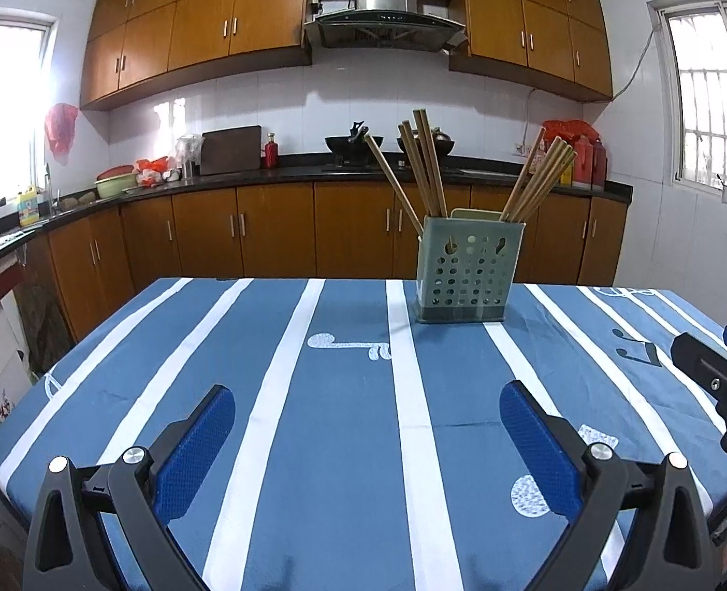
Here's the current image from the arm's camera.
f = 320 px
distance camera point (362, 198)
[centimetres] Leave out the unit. 146.1
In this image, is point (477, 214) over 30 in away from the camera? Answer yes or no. no
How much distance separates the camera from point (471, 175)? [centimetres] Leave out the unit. 154.9
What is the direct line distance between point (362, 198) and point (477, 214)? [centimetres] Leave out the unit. 111.2
